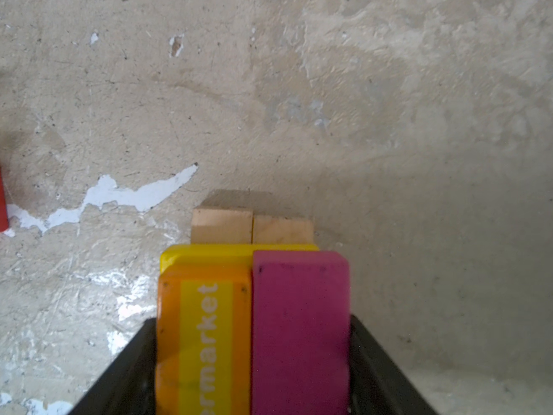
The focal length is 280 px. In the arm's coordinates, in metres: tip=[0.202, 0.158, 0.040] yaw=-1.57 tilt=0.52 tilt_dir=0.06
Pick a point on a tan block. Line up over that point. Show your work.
Tan block: at (222, 225)
Spot straight below the gripper: (245, 334)
Gap right in the picture ≈ -0.010 m
Gap up in the picture ≈ 0.031 m
Picture right, in the arm's axes = (cos(yaw), sin(yaw)) = (cos(-1.57), sin(-1.57)) = (0.001, -1.000)
Picture up, in the arm's axes = (-sin(yaw), cos(yaw)) = (1.000, 0.001)
Move = gap right × picture right + gap up × picture up = -0.010 × (0.001, -1.000) + 0.031 × (1.000, 0.001) = (0.031, 0.010) m
Goal = tip + move = (0.202, 0.158) + (0.031, 0.010) = (0.233, 0.168) m
Length of the move = √(0.031² + 0.010²) = 0.033 m
Already lined up (within 0.02 m)? 0.033 ≥ 0.02, so no
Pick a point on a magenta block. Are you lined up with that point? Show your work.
Magenta block: at (300, 282)
Spot straight below the gripper: (245, 334)
Gap right in the picture ≈ 0.017 m
Gap up in the picture ≈ 0.019 m
Picture right, in the arm's axes = (cos(yaw), sin(yaw)) = (cos(-1.57), sin(-1.57)) = (0.001, -1.000)
Picture up, in the arm's axes = (-sin(yaw), cos(yaw)) = (1.000, 0.001)
Move = gap right × picture right + gap up × picture up = 0.017 × (0.001, -1.000) + 0.019 × (1.000, 0.001) = (0.019, -0.017) m
Goal = tip + move = (0.202, 0.158) + (0.019, -0.017) = (0.221, 0.141) m
Length of the move = √(0.019² + (-0.017)²) = 0.025 m
Lined up (within 0.02 m)? 0.025 ≥ 0.02, so no
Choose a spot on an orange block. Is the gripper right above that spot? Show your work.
Orange block: at (205, 294)
Spot straight below the gripper: (245, 334)
Gap right in the picture ≈ -0.011 m
Gap up in the picture ≈ 0.016 m
Picture right, in the arm's axes = (cos(yaw), sin(yaw)) = (cos(-1.57), sin(-1.57)) = (0.001, -1.000)
Picture up, in the arm's axes = (-sin(yaw), cos(yaw)) = (1.000, 0.001)
Move = gap right × picture right + gap up × picture up = -0.011 × (0.001, -1.000) + 0.016 × (1.000, 0.001) = (0.016, 0.011) m
Goal = tip + move = (0.202, 0.158) + (0.016, 0.011) = (0.218, 0.169) m
Length of the move = √(0.016² + 0.011²) = 0.019 m
Lined up (within 0.02 m)? 0.019 < 0.02, so yes
